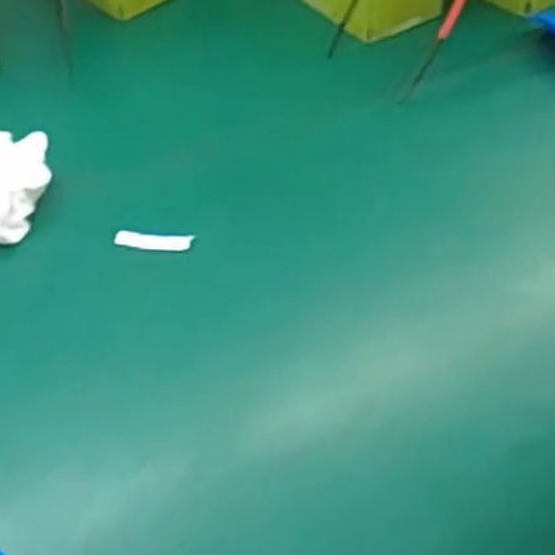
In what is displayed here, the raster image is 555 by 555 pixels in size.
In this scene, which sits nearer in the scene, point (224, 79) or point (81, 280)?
point (81, 280)

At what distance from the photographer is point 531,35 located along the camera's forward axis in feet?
2.365

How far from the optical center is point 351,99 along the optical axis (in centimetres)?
67.6

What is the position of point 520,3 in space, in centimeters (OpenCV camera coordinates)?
(18.2, -20.6, 72.6)

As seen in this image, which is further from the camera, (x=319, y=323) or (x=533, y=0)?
(x=533, y=0)

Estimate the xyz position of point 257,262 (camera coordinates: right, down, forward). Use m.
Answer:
(-0.012, -0.009, 0.559)

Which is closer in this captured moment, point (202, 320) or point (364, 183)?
point (202, 320)

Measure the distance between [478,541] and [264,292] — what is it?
184mm

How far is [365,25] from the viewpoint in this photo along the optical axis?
2.330ft

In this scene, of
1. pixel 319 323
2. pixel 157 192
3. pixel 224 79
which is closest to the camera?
pixel 319 323

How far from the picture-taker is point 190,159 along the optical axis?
2.058 ft

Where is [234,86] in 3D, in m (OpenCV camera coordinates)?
(-0.032, -0.139, 0.691)

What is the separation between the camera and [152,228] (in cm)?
57.9

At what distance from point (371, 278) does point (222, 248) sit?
0.089m

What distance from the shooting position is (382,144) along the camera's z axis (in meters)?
0.645

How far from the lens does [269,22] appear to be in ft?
2.447

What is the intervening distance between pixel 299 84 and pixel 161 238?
18.7cm

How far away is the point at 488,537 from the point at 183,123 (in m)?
0.354

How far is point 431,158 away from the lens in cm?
64.0

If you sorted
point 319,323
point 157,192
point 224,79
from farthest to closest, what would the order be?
point 224,79, point 157,192, point 319,323

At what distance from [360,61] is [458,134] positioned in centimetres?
10.0

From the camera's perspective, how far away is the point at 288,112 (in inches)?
26.20

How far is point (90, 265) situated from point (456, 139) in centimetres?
26.6
